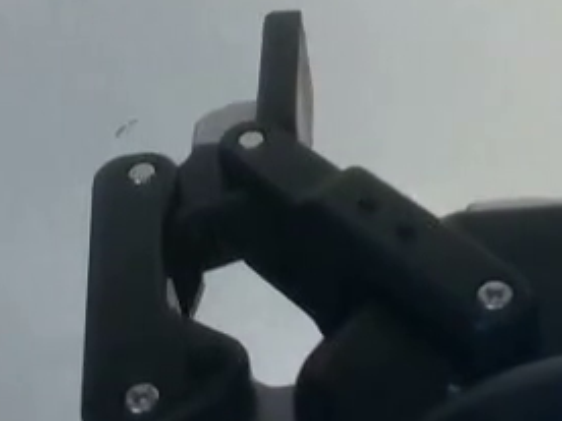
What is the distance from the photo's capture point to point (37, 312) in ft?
2.447

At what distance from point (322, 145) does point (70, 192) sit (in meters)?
0.140

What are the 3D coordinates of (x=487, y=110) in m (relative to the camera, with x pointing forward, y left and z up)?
(0.623, -0.105, 0.051)

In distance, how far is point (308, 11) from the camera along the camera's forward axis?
584 millimetres

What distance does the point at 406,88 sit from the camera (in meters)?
0.614

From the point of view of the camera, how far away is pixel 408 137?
25.07 inches

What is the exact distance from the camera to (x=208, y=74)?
0.613 metres

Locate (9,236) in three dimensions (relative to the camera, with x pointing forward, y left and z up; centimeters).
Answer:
(70.0, 15.0, -1.5)

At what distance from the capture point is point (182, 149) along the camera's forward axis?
2.131 feet

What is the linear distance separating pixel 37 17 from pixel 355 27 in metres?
0.150

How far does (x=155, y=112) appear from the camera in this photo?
2.074 ft

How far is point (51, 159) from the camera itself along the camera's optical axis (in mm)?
658

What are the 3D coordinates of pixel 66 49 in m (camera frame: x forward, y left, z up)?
(0.606, 0.103, 0.078)

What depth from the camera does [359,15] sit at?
0.583m
